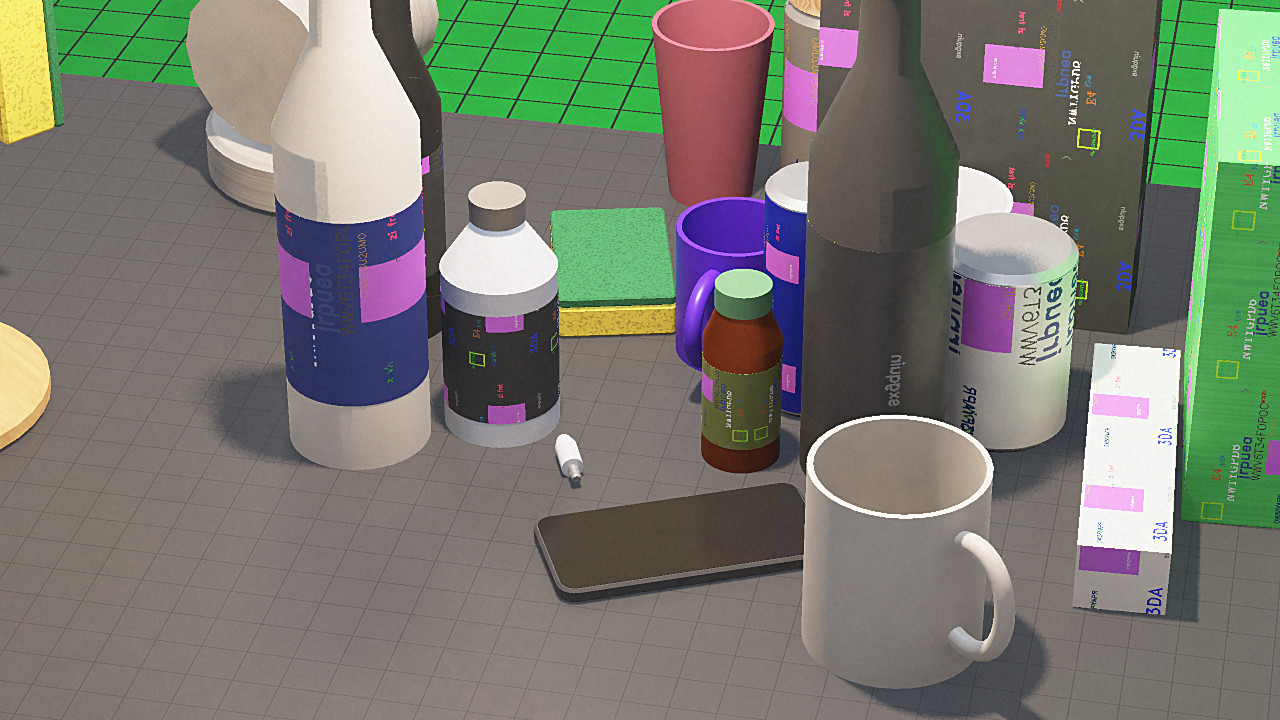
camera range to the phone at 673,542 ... 173 cm
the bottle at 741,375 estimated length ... 11 cm
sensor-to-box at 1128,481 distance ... 172 cm
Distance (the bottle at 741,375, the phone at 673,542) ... 10 cm
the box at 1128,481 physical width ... 5 cm
